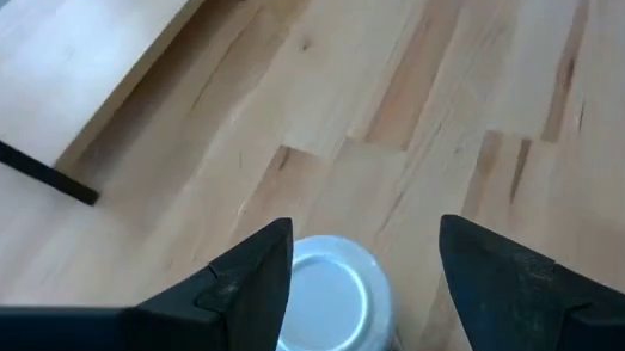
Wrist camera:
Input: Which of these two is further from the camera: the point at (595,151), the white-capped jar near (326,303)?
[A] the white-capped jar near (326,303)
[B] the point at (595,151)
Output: B
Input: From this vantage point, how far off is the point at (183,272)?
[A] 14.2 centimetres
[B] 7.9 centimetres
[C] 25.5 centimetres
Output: C
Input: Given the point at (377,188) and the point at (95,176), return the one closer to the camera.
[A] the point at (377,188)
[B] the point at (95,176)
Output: A
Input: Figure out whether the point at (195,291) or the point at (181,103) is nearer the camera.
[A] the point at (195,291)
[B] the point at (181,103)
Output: A
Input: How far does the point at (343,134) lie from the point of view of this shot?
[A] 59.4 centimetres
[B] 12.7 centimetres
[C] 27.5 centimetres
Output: C
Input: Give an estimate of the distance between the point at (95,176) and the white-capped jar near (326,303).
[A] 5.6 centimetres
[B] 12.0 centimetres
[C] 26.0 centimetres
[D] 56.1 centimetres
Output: C
